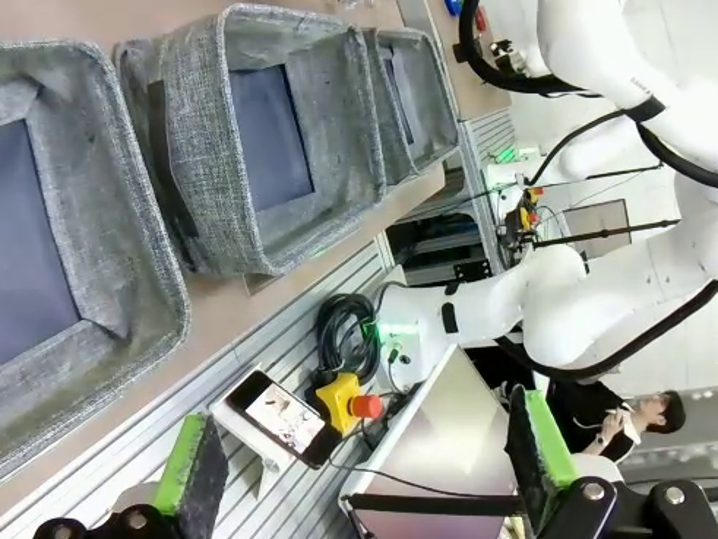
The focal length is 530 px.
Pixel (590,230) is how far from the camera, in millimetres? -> 2647 millimetres
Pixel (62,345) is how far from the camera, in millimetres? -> 333 millimetres
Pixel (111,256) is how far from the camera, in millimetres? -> 371 millimetres
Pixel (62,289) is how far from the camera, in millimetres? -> 342 millimetres
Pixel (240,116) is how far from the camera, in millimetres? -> 539 millimetres
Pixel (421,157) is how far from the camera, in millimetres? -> 924 millimetres
